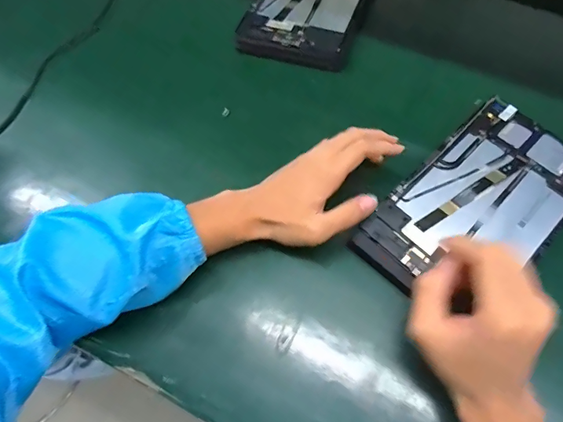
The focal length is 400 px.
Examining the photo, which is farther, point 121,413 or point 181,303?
point 121,413

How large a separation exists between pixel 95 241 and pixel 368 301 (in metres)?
0.252

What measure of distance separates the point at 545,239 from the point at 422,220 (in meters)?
0.122

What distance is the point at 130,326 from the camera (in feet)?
1.365

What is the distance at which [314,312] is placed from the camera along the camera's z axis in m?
0.397

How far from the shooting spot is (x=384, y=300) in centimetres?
38.3

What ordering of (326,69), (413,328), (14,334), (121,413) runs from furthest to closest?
(121,413)
(326,69)
(14,334)
(413,328)

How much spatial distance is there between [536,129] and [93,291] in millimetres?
482

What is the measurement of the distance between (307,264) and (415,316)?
138 millimetres

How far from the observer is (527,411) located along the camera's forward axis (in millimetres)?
280

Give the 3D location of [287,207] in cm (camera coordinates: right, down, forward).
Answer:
(0.8, -0.3, 38.9)

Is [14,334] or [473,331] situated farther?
[14,334]

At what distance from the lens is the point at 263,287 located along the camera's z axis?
40.6 cm

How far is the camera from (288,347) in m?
0.385

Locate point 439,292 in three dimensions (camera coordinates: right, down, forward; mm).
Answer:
(119, 61, 289)

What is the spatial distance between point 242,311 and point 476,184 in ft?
0.894

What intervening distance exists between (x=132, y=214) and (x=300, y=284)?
170 millimetres

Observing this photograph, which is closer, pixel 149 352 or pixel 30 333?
pixel 30 333

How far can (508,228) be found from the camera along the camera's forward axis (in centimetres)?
37.8

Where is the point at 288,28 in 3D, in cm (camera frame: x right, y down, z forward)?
(1.3, -25.3, 55.9)

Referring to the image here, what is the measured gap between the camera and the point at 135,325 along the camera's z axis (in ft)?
1.365

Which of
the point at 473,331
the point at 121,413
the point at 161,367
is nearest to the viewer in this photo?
the point at 473,331

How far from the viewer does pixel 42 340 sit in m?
0.353
